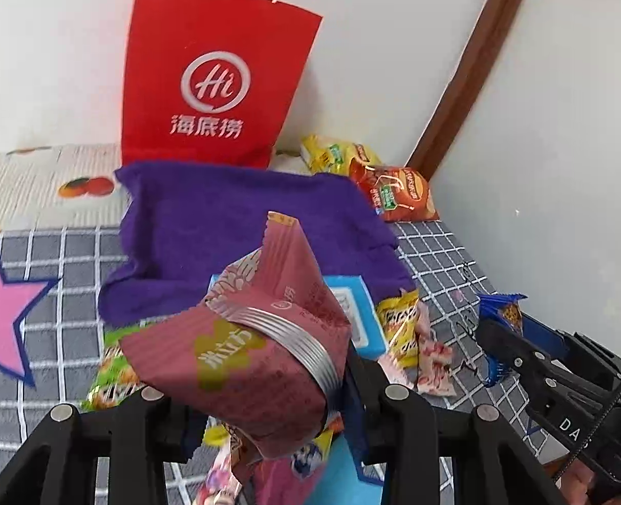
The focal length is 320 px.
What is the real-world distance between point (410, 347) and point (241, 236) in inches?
9.53

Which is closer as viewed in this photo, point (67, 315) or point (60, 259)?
point (67, 315)

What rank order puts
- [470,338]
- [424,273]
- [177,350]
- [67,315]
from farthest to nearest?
[424,273]
[470,338]
[67,315]
[177,350]

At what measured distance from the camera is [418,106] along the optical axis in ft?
2.192

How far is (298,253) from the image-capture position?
0.330 feet

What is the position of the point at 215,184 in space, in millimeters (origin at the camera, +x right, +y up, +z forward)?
(-129, 95, 413)

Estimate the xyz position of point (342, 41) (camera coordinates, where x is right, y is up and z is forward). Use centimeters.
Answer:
(6.9, 37.7, 47.2)

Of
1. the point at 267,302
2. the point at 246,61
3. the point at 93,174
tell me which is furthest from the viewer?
the point at 93,174

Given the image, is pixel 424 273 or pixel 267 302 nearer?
pixel 267 302

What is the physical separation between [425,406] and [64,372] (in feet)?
0.902

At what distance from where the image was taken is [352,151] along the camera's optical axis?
1.858ft

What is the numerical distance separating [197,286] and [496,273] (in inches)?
26.63

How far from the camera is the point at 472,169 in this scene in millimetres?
687

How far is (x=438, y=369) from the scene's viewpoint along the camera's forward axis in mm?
340

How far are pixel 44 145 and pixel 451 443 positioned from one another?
1.943ft

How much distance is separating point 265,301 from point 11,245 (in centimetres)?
34.6

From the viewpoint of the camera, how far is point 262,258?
100 mm

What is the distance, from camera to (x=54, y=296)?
23.1 centimetres

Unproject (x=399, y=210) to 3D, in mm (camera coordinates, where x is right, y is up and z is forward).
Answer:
(157, 73, 533)

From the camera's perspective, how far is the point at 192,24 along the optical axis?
0.850ft

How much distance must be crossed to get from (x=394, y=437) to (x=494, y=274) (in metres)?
0.738

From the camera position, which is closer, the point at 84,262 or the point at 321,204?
the point at 84,262

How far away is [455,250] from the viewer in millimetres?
577
